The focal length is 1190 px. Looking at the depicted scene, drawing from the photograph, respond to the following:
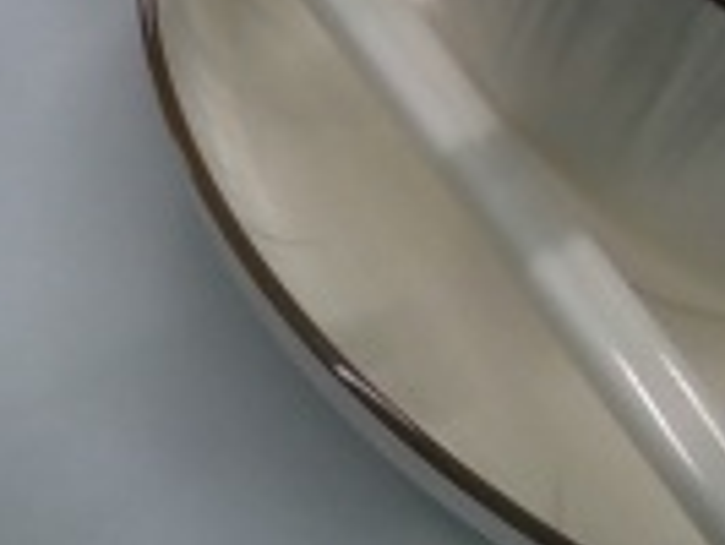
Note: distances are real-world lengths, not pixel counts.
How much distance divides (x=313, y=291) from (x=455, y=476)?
0.147 feet

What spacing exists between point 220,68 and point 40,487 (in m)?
0.070

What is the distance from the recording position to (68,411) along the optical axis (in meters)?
0.155

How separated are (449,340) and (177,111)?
0.056 metres

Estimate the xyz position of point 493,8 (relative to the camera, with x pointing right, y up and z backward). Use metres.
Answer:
(0.015, 0.033, -0.150)

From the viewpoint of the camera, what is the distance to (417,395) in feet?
0.550

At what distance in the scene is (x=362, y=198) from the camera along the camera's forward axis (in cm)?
18.7

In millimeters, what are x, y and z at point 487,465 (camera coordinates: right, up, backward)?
(15, -25, -164)

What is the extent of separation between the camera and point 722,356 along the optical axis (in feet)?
0.625

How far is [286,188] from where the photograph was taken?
17.9 centimetres

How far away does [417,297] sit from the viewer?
18.0 centimetres

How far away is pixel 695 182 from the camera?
5.58 inches

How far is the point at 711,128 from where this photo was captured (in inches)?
5.32

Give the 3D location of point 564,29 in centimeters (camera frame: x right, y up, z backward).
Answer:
(2.2, 2.8, -14.0)

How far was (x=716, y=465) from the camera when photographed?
0.139m
